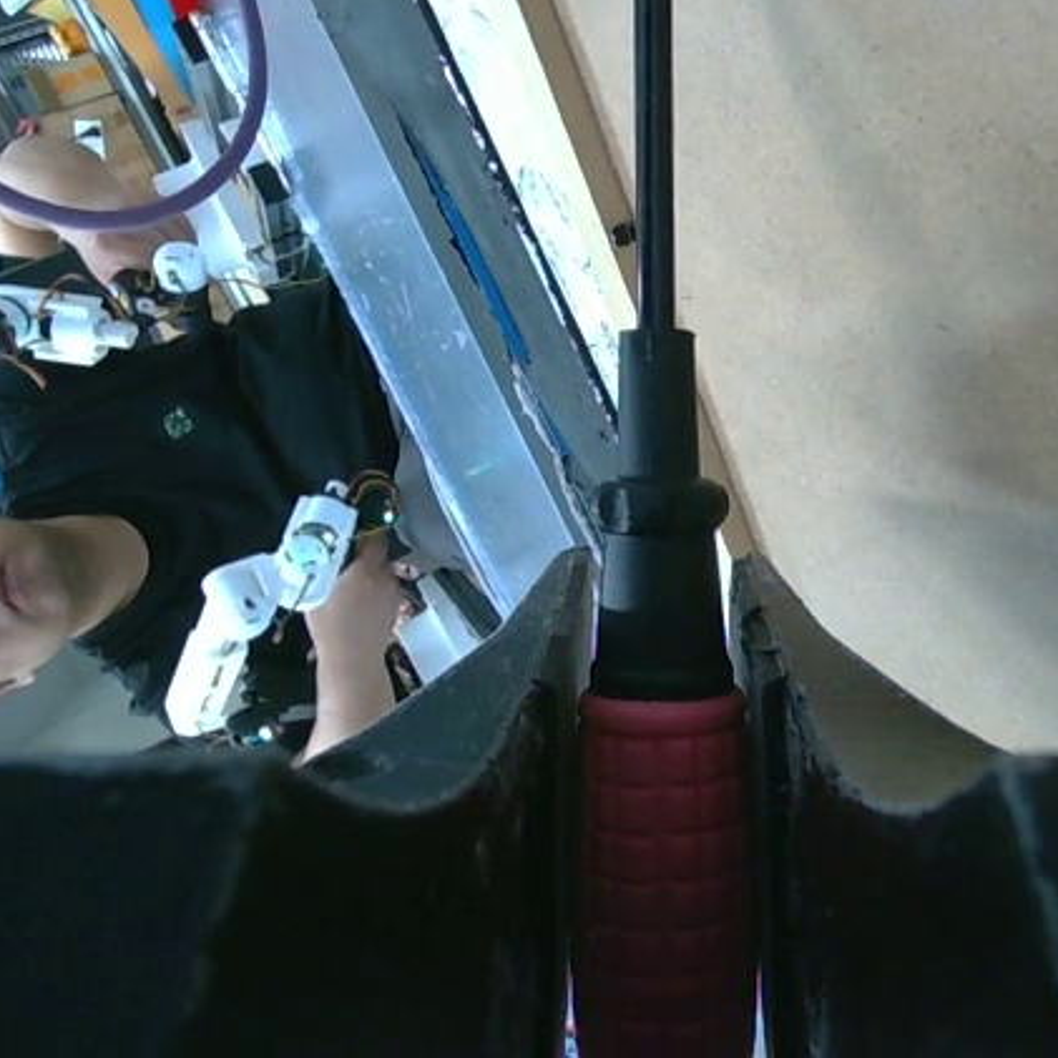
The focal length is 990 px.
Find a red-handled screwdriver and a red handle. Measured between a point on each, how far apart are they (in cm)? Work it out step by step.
Red-handled screwdriver: at (667, 863), depth ~ 10.4 cm
Red handle: at (667, 963), depth ~ 10.2 cm
Difference in the image plane ~ 1.0 cm
Depth difference = 10.4 - 10.2 = 0.2 cm
Distance = sqrt(difference in the image plane**2 + depth difference**2) = sqrt(1.0**2 + 0.2**2) = 1.0 cm
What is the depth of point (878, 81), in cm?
10.8
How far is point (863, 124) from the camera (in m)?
0.113
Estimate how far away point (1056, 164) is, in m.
0.092
